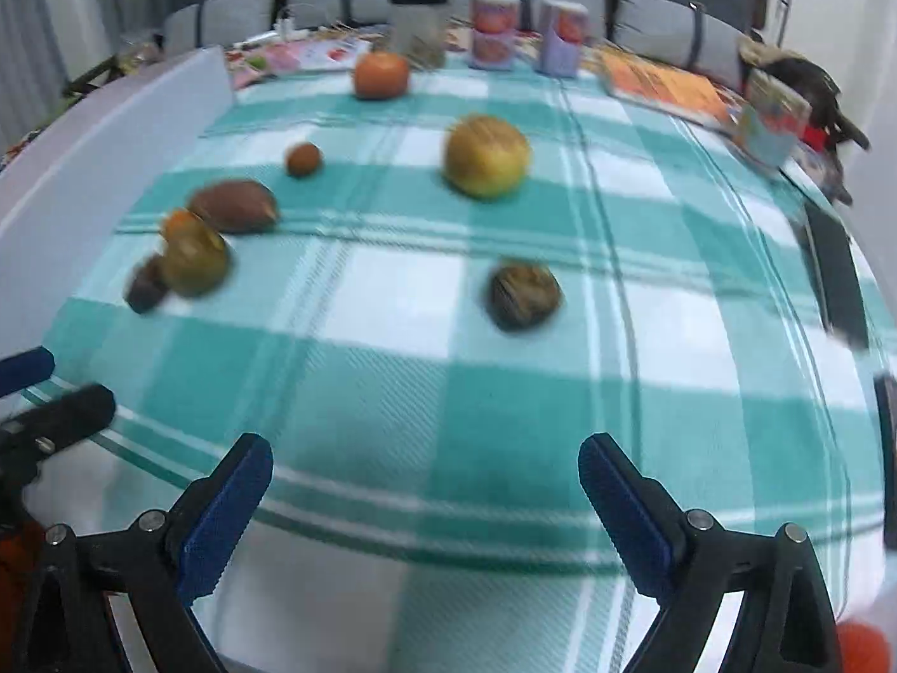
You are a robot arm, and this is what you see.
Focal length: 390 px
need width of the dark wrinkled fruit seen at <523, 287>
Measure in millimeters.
42 millimeters
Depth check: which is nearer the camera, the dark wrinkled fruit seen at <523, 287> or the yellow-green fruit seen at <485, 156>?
the dark wrinkled fruit
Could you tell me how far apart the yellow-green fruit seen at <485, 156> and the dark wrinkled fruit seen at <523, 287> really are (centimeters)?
10.4 centimeters
